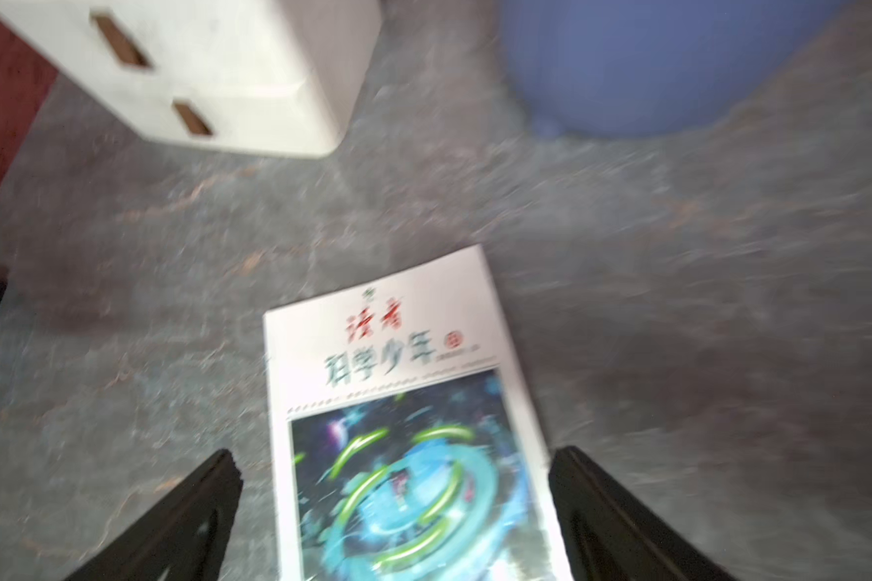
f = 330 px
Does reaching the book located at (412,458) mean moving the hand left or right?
Right
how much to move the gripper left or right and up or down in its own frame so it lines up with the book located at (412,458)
Right: 14 mm / down: 122 mm
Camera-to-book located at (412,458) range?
Approx. 235 mm
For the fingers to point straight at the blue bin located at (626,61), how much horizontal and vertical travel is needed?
Right: 141 mm / up: 109 mm
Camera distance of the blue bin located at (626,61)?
Approx. 202 mm
